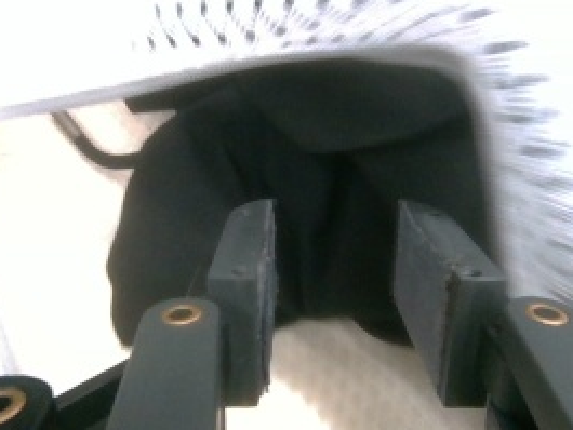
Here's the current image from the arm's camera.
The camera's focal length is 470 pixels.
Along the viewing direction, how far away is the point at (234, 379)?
7.3 centimeters

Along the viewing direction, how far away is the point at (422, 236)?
8.7 centimeters

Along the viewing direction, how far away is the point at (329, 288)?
15.7 centimeters

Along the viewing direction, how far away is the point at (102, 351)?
16.7 centimeters

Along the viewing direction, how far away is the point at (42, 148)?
19.4 centimeters

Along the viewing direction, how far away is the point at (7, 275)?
17.5 centimeters

